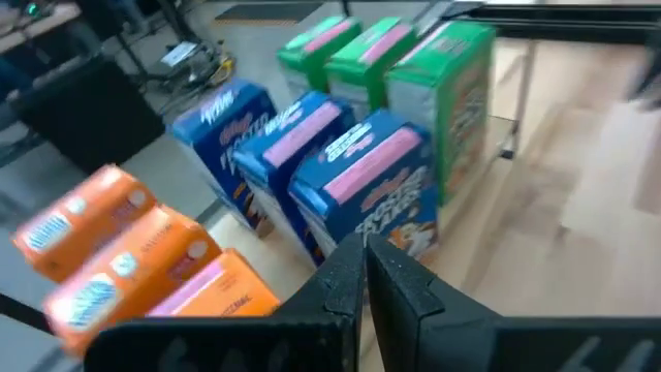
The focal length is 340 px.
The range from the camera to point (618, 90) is 39 cm.
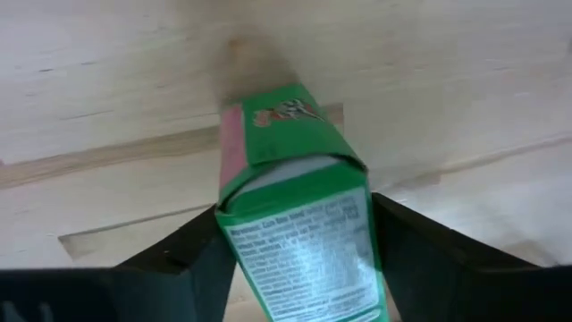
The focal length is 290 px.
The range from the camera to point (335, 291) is 9 cm.
